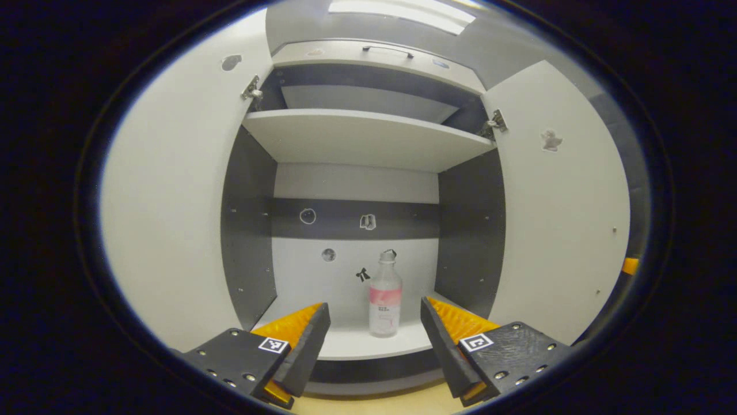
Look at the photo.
Find a bottle. Give the pixel, then the depth in metres.
Answer: (385, 294), 0.275 metres
Depth of the spot at pixel (299, 150) from the viewer?
Answer: about 0.380 metres
The spot at pixel (415, 224) is how far from the camera?
Answer: about 0.511 metres
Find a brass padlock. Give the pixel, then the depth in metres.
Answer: brass padlock not found
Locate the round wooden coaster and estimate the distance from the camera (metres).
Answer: no round wooden coaster in view
